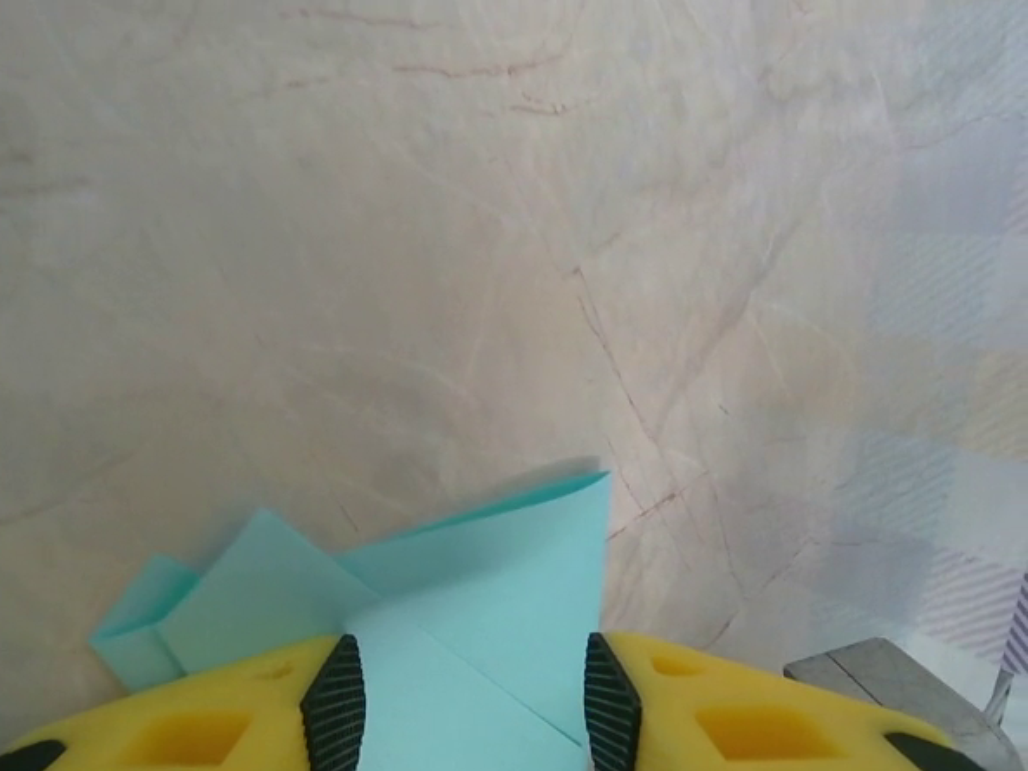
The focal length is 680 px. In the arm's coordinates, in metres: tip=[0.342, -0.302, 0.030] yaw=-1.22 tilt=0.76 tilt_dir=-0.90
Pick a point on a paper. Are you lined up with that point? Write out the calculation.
Paper: pixel (470, 610)
Where the gripper would land, going straight down: (414, 631)
Error right in the image ≈ 0.010 m
Error up in the image ≈ -0.001 m
Image right, in the arm's axes = (cos(yaw), sin(yaw)) = (cos(-1.22), sin(-1.22)) = (0.344, -0.939)
Image up, in the arm's axes = (-sin(yaw), cos(yaw)) = (0.939, 0.344)
Move = error right × image right + error up × image up = 0.010 × (0.344, -0.939) + (-0.001) × (0.939, 0.344) = (0.003, -0.010) m
Target = tip + move = (0.342, -0.302) + (0.003, -0.010) = (0.345, -0.312) m
Length of the move = √(0.003² + (-0.010)²) = 0.010 m
Lined up (within 0.02 m)? 0.010 < 0.02, so yes
